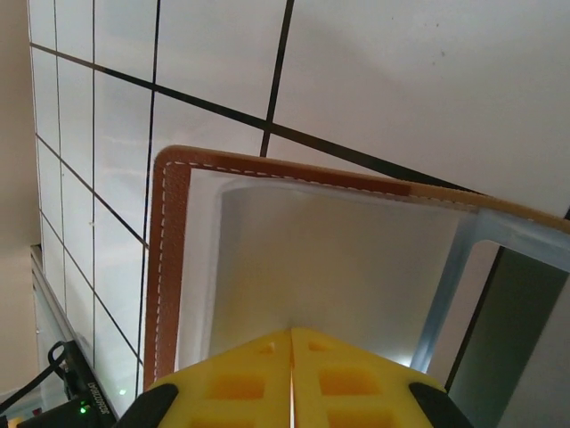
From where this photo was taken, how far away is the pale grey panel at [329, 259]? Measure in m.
0.090 m
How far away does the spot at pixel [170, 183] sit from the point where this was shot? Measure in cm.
7.7 cm
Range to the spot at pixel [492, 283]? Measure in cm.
8.4 cm
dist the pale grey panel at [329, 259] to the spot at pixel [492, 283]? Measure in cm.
3.9 cm
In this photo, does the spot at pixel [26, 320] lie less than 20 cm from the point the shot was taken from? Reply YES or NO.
NO
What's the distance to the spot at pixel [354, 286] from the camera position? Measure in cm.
9.1 cm
